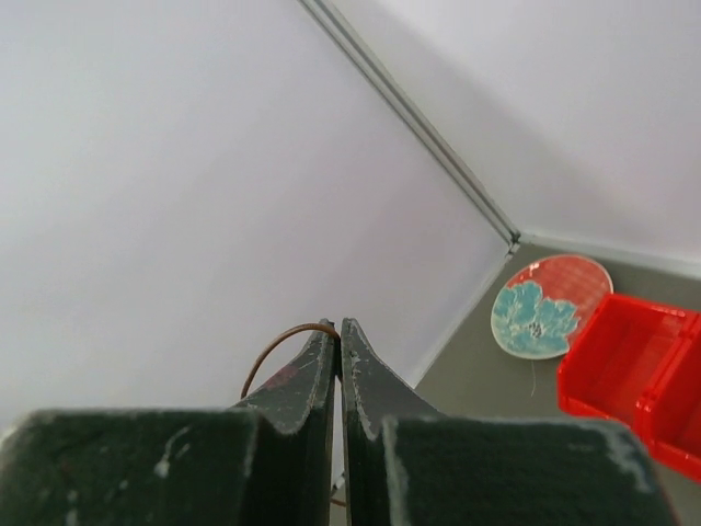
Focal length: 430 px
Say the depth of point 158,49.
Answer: 0.649 m
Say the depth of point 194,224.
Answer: 0.725 m
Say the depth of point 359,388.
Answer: 0.086 m
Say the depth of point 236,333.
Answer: 0.796 m
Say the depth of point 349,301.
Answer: 0.878 m
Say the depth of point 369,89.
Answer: 0.797 m
